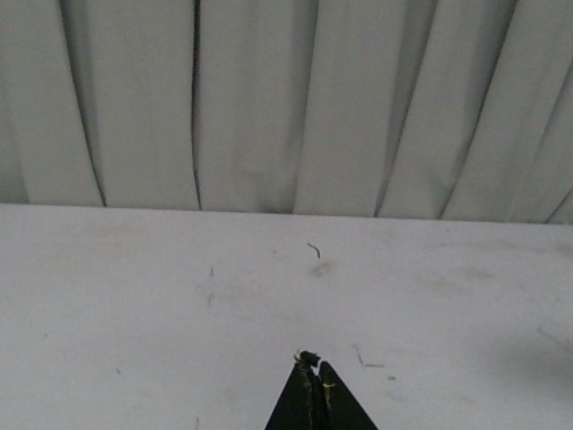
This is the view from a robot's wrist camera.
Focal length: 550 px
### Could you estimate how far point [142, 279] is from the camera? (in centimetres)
Roughly 56.0 cm

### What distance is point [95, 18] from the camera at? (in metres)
Roughly 0.552 m

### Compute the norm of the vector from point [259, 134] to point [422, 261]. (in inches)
Roughly 9.4 in

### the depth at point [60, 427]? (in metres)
Roughly 0.383 m

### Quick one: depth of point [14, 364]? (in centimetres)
Roughly 43.8 cm

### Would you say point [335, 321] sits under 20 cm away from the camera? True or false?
False

